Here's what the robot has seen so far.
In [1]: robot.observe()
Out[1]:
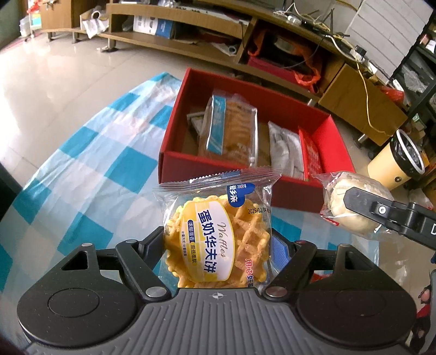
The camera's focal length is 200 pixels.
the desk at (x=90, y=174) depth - 0.227 m
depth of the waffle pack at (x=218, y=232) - 0.118 m
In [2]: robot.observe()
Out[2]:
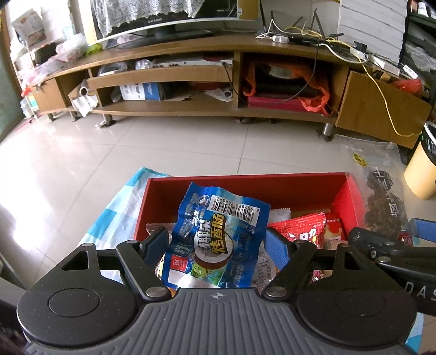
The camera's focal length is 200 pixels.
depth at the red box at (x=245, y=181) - 0.252 m
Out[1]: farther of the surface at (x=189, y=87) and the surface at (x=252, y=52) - The surface at (x=252, y=52)
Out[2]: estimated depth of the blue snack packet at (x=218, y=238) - 0.139 m
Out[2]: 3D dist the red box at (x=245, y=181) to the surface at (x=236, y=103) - 0.583 m
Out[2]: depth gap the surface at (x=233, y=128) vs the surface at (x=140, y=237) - 0.677 m
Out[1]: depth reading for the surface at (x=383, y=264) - 0.629 m
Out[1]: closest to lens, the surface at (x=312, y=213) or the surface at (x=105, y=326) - The surface at (x=105, y=326)
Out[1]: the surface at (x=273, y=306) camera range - 0.053 m
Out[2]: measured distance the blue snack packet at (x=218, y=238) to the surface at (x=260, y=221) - 0.034 m
